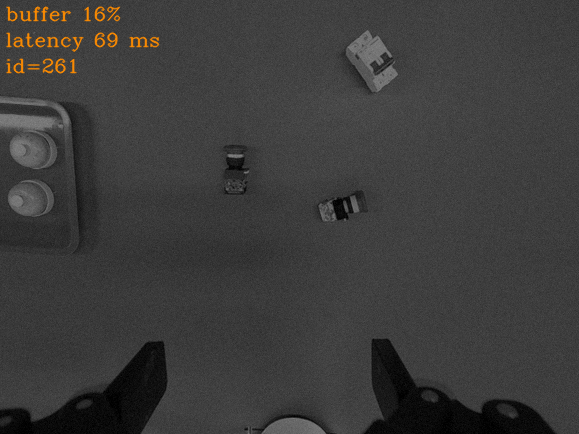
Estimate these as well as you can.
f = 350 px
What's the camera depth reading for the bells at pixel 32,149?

Roughly 0.558 m

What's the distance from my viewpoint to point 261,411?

Roughly 0.690 m

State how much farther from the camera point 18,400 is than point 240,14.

Roughly 0.173 m

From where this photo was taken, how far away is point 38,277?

Roughly 0.649 m

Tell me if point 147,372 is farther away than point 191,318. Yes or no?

No

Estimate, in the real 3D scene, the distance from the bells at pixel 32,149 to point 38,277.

Roughly 0.245 m

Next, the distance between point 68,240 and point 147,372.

Roughly 0.594 m

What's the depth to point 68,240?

Roughly 0.615 m

